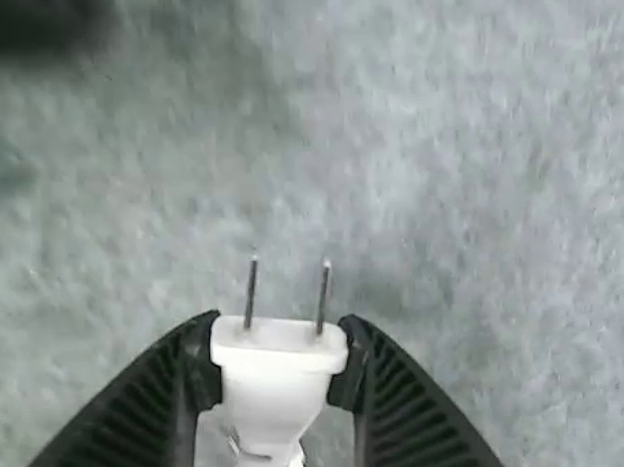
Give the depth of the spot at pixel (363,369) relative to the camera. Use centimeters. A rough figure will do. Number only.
12
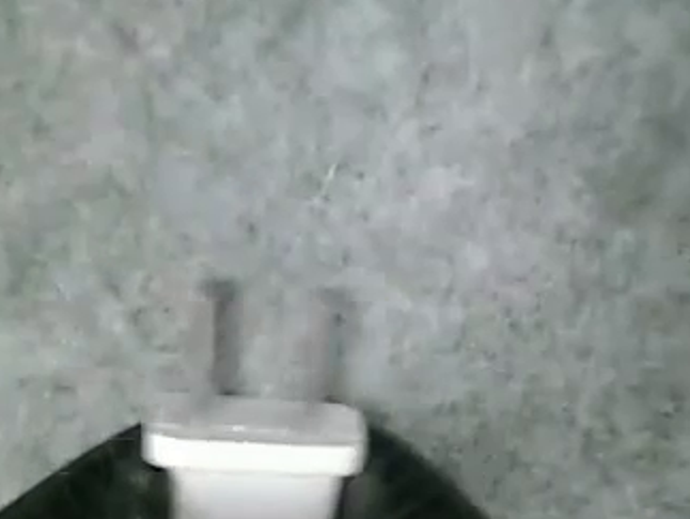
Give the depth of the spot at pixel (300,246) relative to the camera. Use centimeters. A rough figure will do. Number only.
12
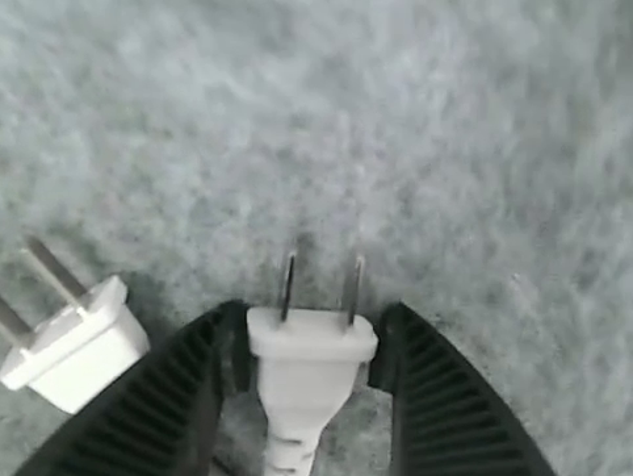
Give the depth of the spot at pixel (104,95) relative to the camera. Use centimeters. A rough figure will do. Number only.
10
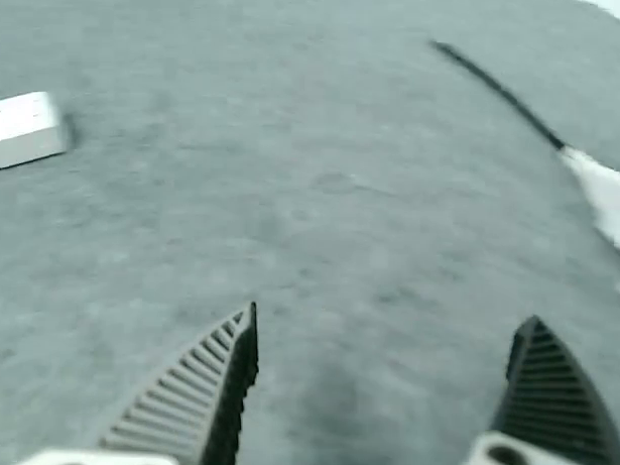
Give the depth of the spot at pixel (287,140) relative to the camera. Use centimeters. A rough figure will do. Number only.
20
